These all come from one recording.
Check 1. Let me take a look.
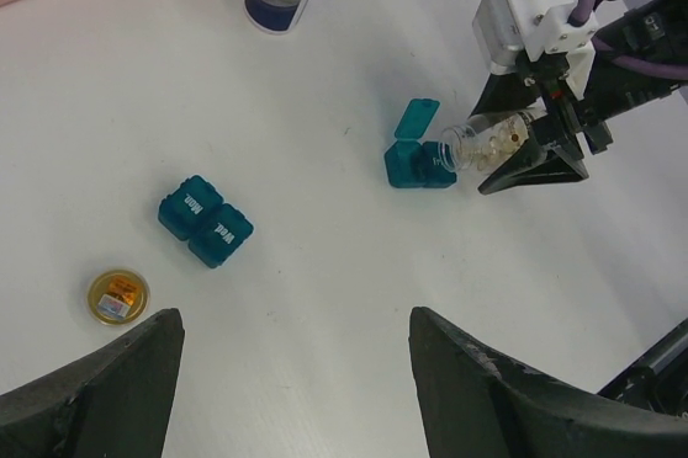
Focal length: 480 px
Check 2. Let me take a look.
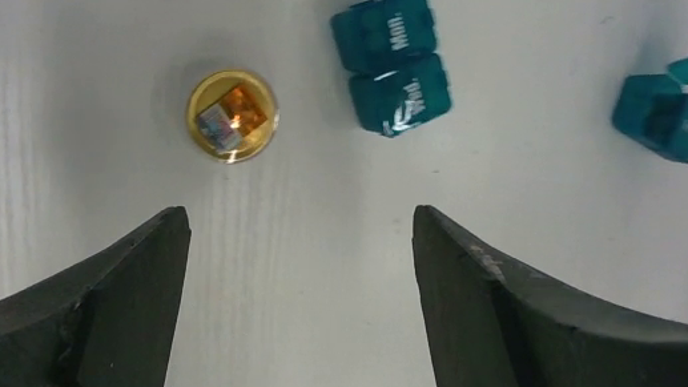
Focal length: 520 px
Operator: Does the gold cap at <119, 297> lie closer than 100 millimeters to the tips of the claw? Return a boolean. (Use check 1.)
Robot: False
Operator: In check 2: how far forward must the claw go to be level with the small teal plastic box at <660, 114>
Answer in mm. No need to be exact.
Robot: 130 millimeters.
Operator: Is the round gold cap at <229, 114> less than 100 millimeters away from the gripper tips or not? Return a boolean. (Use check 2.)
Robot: True
